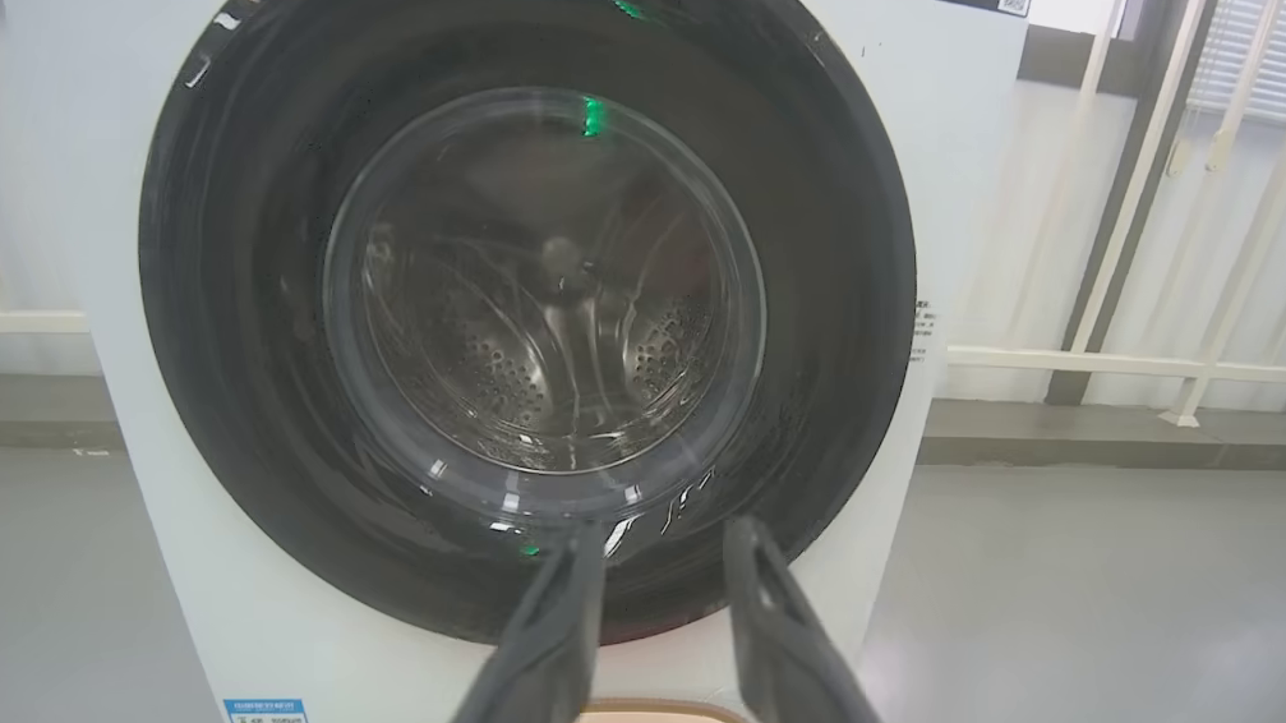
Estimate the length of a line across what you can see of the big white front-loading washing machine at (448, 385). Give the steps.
Real span ≈ 57.5 cm
Edge pixels: (109, 385), (932, 385)
Apparent span = 932 - 109 = 823 px
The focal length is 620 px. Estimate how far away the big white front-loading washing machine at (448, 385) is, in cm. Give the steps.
Depth = focal length · real span / apparent span = 620 · 57.5 / 823 = 43.3 cm
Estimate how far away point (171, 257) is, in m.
0.34
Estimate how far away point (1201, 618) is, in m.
0.91
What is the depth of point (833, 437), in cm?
44.2
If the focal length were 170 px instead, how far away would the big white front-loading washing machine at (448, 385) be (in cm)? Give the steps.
Depth = focal length · real span / apparent span = 170 · 57.5 / 823 = 11.9 cm
